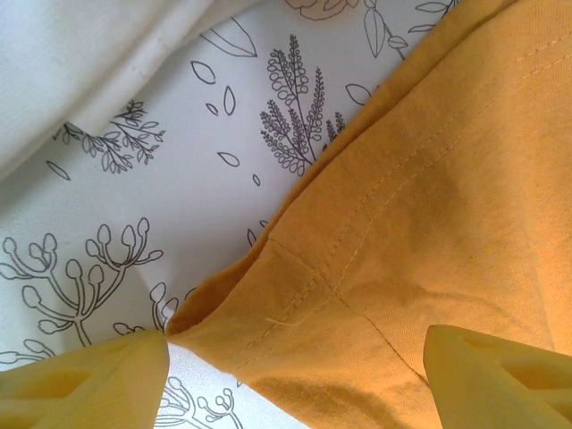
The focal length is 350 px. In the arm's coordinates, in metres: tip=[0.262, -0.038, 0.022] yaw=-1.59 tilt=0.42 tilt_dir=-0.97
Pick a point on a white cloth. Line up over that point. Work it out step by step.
White cloth: at (64, 71)
Going straight down, the gripper lands at: (284, 326)
Offset right in the picture ≈ -0.042 m
Offset up in the picture ≈ 0.065 m
Picture right, in the arm's axes = (cos(yaw), sin(yaw)) = (cos(-1.59), sin(-1.59)) = (-0.019, -1.000)
Picture up, in the arm's axes = (-sin(yaw), cos(yaw)) = (1.000, -0.019)
Move = offset right × picture right + offset up × picture up = -0.042 × (-0.019, -1.000) + 0.065 × (1.000, -0.019) = (0.066, 0.041) m
Goal = tip + move = (0.262, -0.038) + (0.066, 0.041) = (0.328, 0.003) m
Distance to move = √(0.066² + 0.041²) = 0.078 m
Lined up to begin with (within 0.02 m)? 0.078 ≥ 0.02, so no
